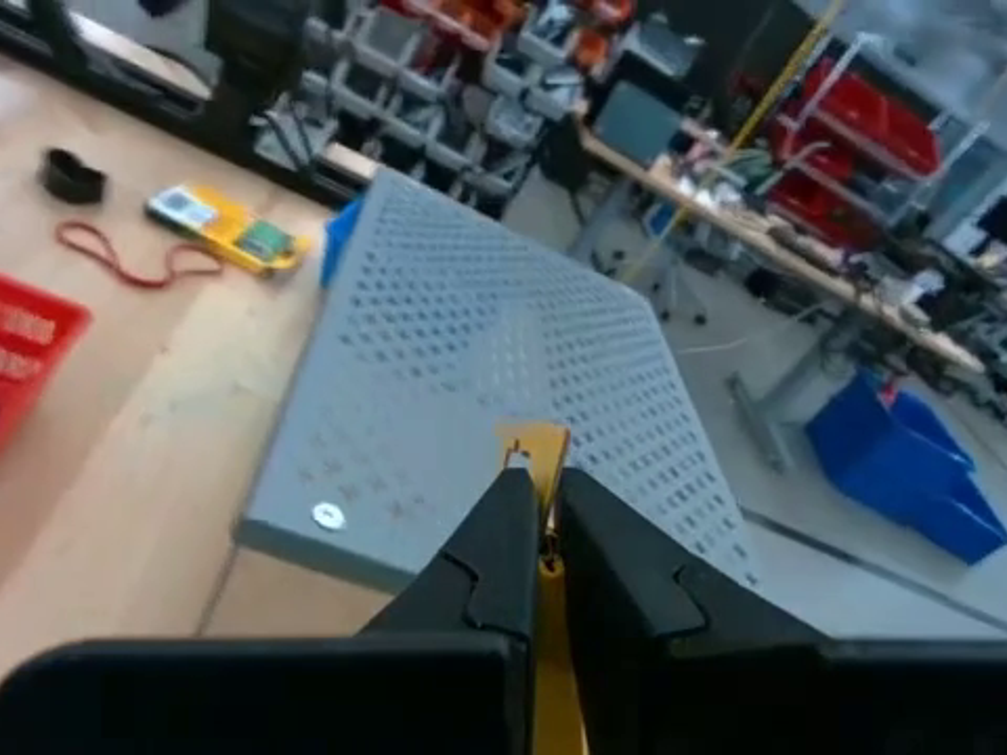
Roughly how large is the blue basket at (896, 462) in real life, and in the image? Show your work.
Actual size ≈ 98.7 cm
Edge pixels: (833, 397), (989, 553)
Apparent size = √((989 - 833)² + (553 - 397)²) = 221 px
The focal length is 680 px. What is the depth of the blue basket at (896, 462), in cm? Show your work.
Depth = focal length × actual size / apparent size = 680 × 98.7 / 221 = 303.7 cm
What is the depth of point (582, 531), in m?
0.082
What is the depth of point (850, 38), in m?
4.341
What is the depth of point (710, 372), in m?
3.388
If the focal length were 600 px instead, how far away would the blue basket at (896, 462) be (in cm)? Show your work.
Depth = focal length × actual size / apparent size = 600 × 98.7 / 221 = 268.0 cm
